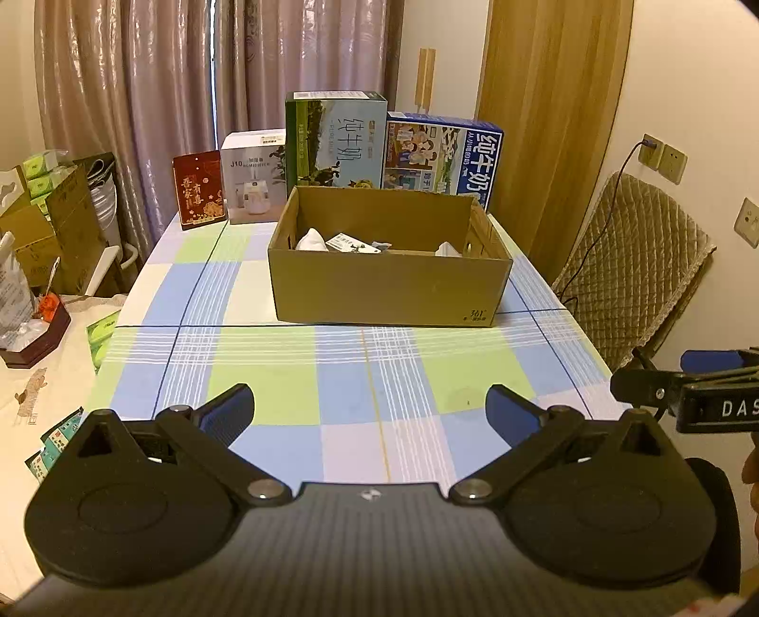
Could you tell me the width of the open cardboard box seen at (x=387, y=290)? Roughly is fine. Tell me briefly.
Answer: Around 0.33 m, I'd say.
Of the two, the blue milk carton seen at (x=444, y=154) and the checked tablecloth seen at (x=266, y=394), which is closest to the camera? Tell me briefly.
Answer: Pretty sure it's the checked tablecloth.
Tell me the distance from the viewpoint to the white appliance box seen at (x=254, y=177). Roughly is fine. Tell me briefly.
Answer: It's 0.67 m away.
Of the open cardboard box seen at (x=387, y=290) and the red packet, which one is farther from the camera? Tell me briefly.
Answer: The red packet is more distant.
